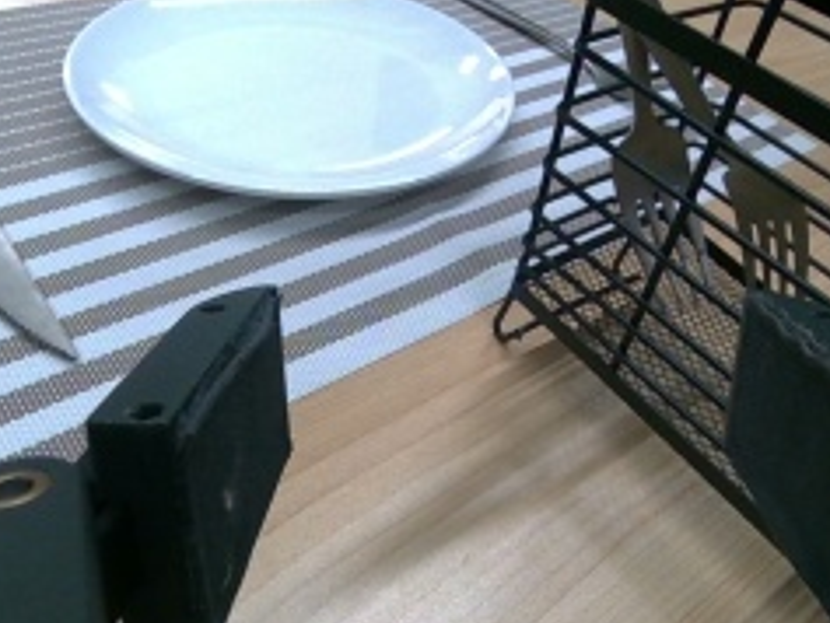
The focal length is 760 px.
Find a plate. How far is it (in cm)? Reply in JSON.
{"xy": [288, 85], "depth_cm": 36.1}
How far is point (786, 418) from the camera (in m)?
0.09
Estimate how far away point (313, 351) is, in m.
0.26
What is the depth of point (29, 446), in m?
0.22
